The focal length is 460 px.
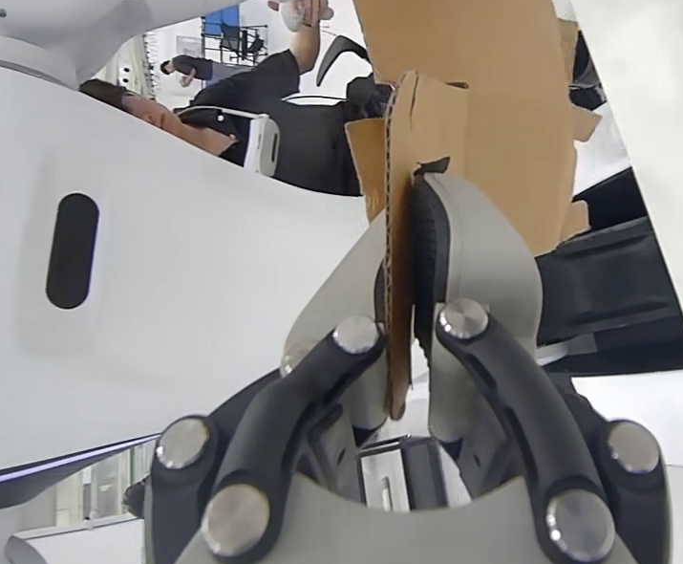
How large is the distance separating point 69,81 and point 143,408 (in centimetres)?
27.2

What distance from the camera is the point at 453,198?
0.105 m

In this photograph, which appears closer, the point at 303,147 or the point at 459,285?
the point at 459,285

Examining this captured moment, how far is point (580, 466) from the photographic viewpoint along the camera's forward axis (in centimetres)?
6.4

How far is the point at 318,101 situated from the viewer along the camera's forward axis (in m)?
1.209

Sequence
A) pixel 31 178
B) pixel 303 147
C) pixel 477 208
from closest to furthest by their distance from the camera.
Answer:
pixel 477 208 < pixel 31 178 < pixel 303 147

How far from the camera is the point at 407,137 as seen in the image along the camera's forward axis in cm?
11.3

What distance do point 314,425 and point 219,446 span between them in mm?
15

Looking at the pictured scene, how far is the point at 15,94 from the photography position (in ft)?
1.003

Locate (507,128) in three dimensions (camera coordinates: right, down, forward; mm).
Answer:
(65, -62, 176)

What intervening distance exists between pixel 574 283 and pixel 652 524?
0.809 metres

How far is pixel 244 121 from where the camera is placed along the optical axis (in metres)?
1.113

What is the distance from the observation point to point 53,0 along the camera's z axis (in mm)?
367

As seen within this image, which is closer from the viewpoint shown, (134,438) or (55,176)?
(55,176)

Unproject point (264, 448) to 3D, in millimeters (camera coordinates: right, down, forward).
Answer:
(-11, 24, 73)

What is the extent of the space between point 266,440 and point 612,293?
804 mm

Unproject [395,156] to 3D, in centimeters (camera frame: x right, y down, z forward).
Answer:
(1.1, -2.9, 10.7)

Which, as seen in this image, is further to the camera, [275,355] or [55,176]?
[275,355]

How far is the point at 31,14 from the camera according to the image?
0.365 meters

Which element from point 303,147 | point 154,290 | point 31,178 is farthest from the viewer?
point 303,147

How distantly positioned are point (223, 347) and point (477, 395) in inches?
11.91

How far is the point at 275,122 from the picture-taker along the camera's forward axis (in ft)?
3.652

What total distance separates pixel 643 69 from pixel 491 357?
1.368 feet
